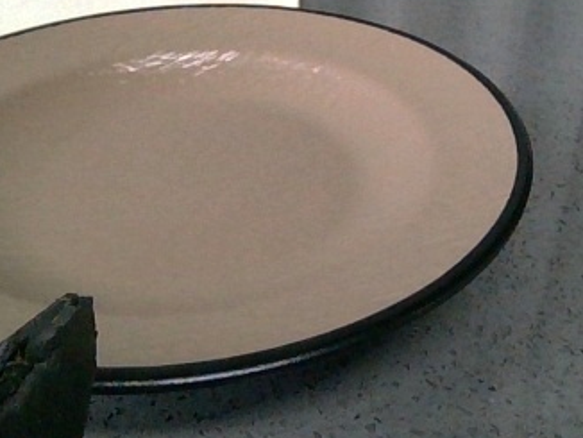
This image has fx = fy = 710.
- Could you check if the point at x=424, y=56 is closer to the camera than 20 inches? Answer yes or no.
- yes
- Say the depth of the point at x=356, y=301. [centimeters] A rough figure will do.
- 17 centimeters
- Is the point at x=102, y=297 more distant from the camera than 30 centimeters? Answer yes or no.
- no
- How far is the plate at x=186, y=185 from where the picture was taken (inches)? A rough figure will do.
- 11 inches
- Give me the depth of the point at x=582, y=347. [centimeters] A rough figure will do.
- 22 centimeters
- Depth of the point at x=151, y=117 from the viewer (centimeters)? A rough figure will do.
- 30 centimeters
